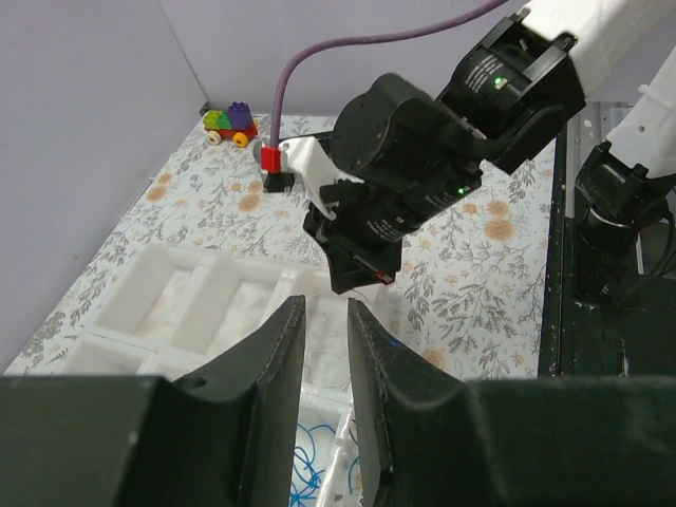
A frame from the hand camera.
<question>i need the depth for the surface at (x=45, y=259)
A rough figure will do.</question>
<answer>Around 66 cm.</answer>
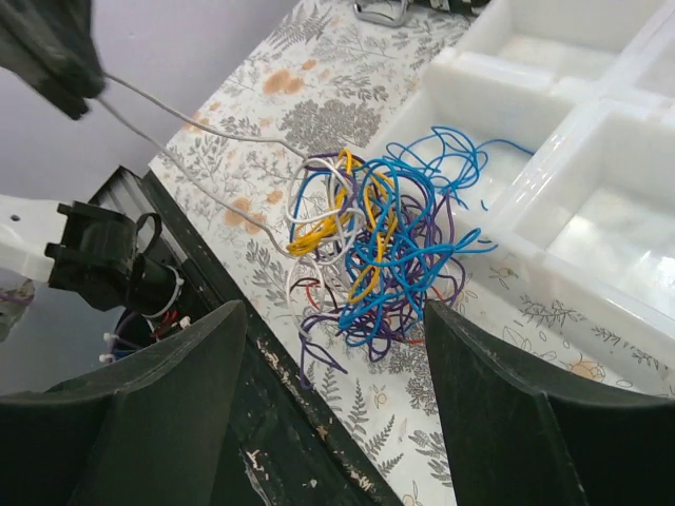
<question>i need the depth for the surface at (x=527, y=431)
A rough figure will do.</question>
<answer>Around 7 cm.</answer>
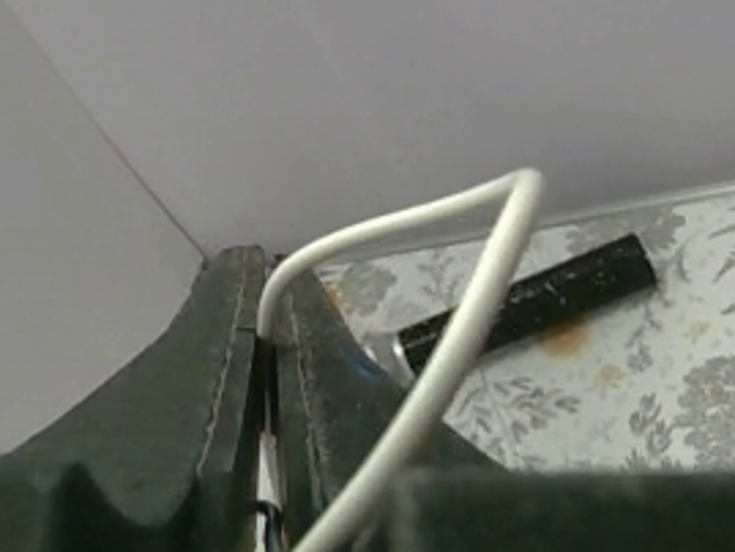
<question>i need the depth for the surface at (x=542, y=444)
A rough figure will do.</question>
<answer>Around 73 cm.</answer>
